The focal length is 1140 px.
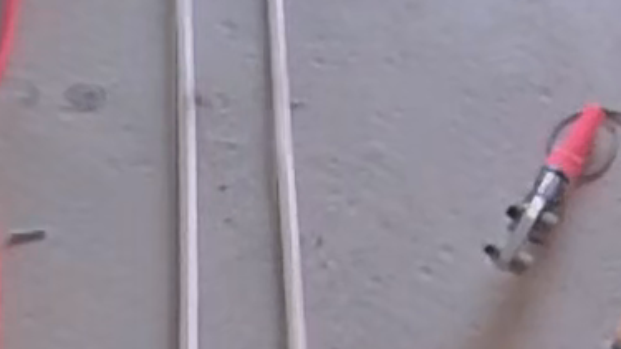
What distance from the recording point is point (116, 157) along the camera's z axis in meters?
1.752

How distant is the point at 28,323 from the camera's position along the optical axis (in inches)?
63.88

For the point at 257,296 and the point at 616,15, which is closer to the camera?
the point at 257,296

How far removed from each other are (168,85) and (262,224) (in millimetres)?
297

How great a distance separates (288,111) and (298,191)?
0.141 meters

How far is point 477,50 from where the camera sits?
73.28 inches

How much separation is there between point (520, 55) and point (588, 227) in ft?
1.079

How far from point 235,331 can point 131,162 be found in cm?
32.3

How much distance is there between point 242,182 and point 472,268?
14.71 inches

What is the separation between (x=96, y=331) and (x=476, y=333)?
541 millimetres

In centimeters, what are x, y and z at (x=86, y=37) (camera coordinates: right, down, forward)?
(-36.0, -22.2, 188.4)

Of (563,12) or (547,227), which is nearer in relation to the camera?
(547,227)

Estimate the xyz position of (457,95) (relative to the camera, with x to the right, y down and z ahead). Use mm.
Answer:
(236, -128, 1821)

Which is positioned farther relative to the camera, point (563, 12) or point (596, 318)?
point (563, 12)

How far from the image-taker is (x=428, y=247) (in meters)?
1.670

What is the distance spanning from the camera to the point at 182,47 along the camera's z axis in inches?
75.19

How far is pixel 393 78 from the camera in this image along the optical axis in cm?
181.8

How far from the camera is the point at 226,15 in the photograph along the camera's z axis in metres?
1.957

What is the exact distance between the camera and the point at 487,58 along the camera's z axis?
1.855 metres

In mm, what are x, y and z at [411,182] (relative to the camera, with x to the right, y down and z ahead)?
(154, 13, 1735)

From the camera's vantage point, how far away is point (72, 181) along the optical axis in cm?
172.1
